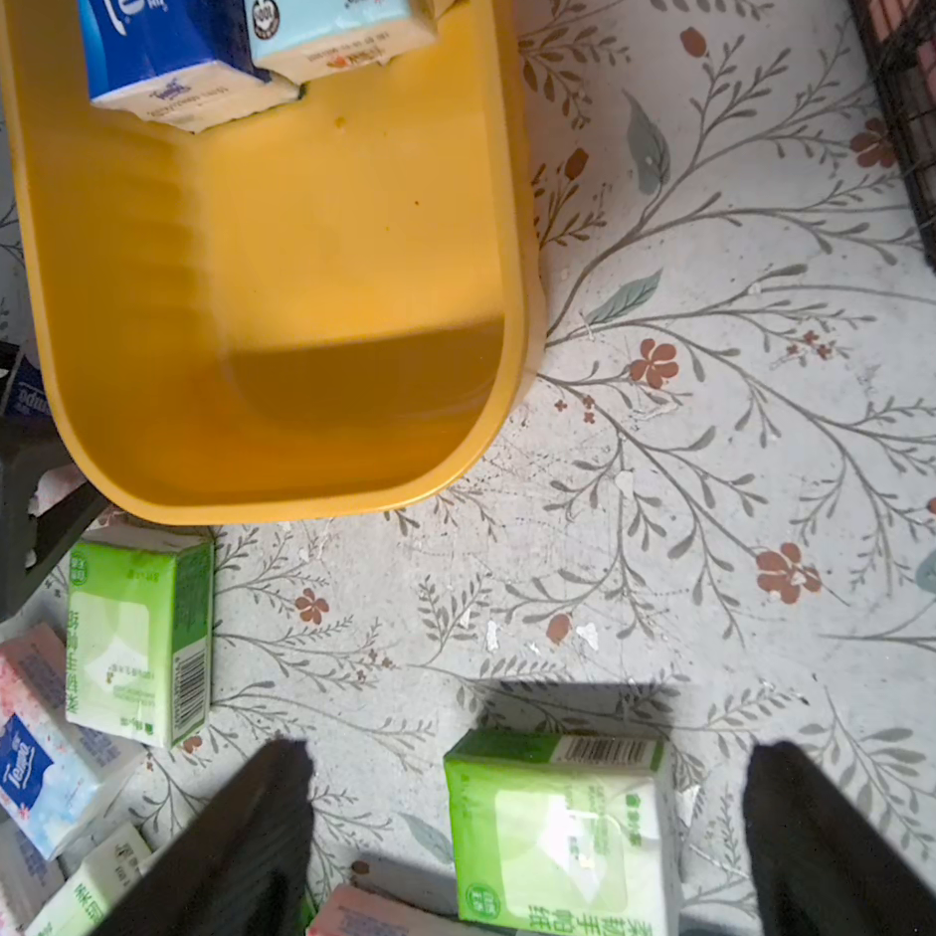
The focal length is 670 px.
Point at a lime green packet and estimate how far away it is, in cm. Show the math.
Location: (561, 806)
Edge pixels: (452, 834), (675, 846)
Size in pixels = √((675 − 452)² + (846 − 834)²) = 223 px
Real size ≈ 7.4 cm
Distance from the camera = focal length × real size / size in pixels = 670 × 7.4 / 223 = 22.2 cm
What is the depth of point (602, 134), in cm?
22.8
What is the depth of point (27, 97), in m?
0.219
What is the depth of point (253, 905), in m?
0.070
